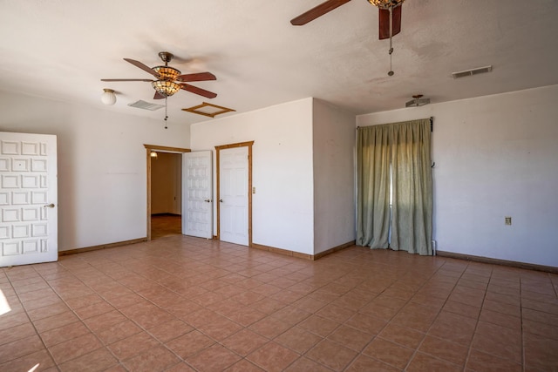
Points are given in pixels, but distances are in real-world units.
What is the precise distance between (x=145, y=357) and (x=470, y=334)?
9.32 feet

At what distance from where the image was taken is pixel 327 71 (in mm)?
3727

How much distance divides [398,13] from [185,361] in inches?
119

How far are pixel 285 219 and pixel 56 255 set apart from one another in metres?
4.03

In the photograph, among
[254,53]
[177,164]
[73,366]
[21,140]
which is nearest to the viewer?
[73,366]

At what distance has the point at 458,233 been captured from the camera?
5.05 metres

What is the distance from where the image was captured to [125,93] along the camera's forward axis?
4.63m

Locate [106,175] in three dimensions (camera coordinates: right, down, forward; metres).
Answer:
(-3.56, -0.22, 5.74)

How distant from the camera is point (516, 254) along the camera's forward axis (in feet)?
14.9

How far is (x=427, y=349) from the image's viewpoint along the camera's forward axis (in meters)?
2.32

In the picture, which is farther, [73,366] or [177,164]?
[177,164]

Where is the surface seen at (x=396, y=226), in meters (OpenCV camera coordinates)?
(2.34, 0.82, 5.54)

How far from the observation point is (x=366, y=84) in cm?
419

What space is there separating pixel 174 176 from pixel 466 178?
9782 mm

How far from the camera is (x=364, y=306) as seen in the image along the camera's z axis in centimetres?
311

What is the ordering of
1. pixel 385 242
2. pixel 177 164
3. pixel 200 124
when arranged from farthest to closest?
pixel 177 164 → pixel 200 124 → pixel 385 242

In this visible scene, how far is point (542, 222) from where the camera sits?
4363mm

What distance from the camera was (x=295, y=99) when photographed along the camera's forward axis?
4996 millimetres

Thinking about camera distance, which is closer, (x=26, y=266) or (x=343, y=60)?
(x=343, y=60)

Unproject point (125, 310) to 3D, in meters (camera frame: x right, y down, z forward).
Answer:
(-1.66, 1.35, 3.00)

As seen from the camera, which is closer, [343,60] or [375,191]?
[343,60]

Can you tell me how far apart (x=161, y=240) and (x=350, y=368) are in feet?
18.4

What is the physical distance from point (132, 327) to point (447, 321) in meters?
3.08
